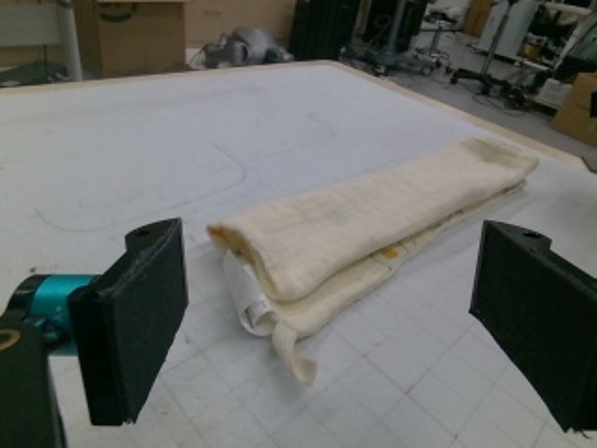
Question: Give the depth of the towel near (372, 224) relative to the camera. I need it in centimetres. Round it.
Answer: 25 cm

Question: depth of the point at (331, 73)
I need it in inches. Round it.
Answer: 23 in

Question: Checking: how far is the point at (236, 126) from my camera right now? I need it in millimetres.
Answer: 385 mm

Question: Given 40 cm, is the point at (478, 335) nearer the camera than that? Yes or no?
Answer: yes

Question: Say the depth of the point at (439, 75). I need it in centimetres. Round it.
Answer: 349 cm

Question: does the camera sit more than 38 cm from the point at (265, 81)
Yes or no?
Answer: yes

